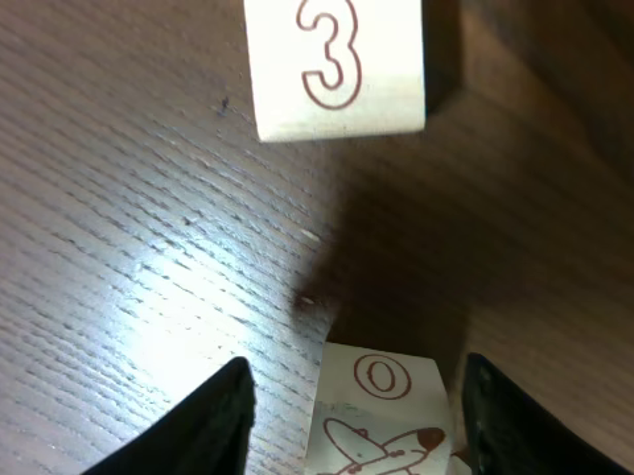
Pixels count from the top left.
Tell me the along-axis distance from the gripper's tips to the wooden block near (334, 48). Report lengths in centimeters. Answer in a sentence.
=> The remaining forward travel before the fingers are even with the wooden block near (334, 48) is 0.8 cm.
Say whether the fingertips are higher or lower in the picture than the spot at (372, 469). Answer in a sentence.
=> The fingertips are higher in the picture.
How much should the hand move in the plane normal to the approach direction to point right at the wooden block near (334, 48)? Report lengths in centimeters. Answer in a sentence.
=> Move the gripper 0.2 cm to the left and 7.0 cm up.
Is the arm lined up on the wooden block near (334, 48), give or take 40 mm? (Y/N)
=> N
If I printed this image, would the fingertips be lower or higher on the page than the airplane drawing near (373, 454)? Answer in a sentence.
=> The fingertips are higher in the image.
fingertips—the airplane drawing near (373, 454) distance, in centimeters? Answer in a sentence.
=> The Euclidean distance from the gripper fingertips to the airplane drawing near (373, 454) is 1.3 cm.
